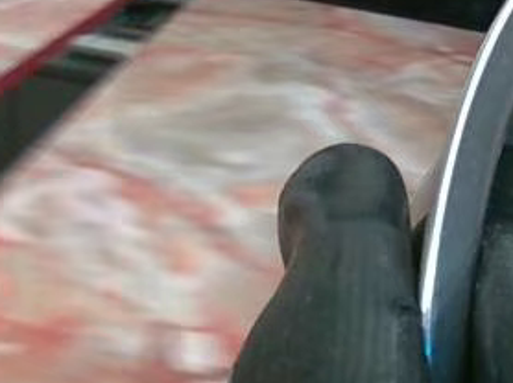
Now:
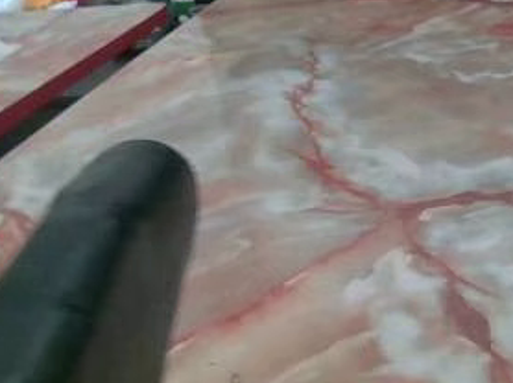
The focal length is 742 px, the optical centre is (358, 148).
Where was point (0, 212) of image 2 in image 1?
[109, 171]
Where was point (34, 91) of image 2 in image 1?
[38, 50]
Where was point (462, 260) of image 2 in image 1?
out of view
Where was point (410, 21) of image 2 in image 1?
[395, 61]
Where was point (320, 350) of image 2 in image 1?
hidden
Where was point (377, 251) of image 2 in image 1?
hidden
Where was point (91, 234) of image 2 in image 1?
on the gripper
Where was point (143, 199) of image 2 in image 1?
on the gripper
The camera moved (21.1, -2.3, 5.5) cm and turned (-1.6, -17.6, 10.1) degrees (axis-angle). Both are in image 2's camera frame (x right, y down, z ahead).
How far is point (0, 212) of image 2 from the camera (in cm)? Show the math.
Same point in image 1: (109, 171)
Lens distortion: small
Without the rotation = (109, 171) rotated by (1.6, 17.6, -10.1) degrees = (350, 171)
Parallax in x = 350 − 0 = 350 px
Pixels from centre = 350 − 358 = -8 px
Depth = (focal length × move right − pixels from centre × move ahead) / parallax = (742 × 21.1 − (-8) × 5.5) / 350 = (15656.2 − (-44)) / 350 = 15700.2 / 350 = 44.9 cm
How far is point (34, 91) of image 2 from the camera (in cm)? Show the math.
Same point in image 1: (38, 50)
Lens distortion: small
Without the rotation = (38, 50) rotated by (1.6, 17.6, -10.1) degrees = (269, 72)
Parallax in x = 269 − 34 = 235 px
Pixels from centre = 269 − 358 = -89 px
Depth = (focal length × move right − pixels from centre × move ahead) / parallax = (742 × 21.1 − (-89) × 5.5) / 235 = (15656.2 − (-489.5)) / 235 = 16145.7 / 235 = 68.7 cm
